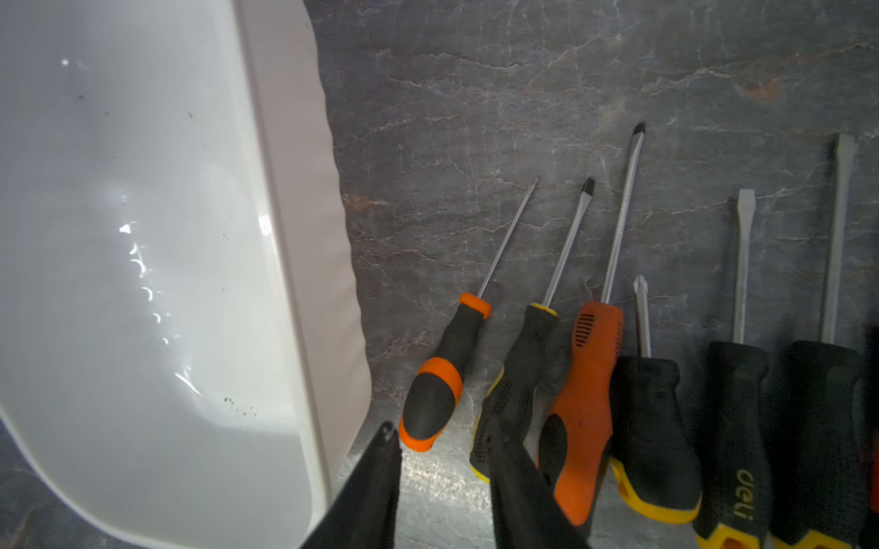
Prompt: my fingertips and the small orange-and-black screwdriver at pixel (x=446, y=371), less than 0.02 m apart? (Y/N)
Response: N

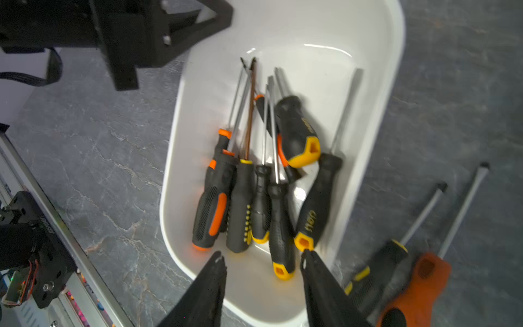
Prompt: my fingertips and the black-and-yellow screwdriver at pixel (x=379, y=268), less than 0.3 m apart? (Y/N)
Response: Y

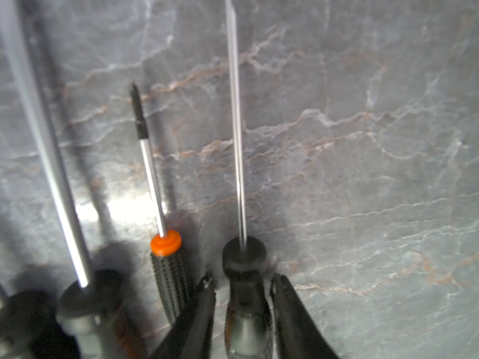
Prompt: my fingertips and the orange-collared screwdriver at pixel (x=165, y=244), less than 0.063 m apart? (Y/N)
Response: Y

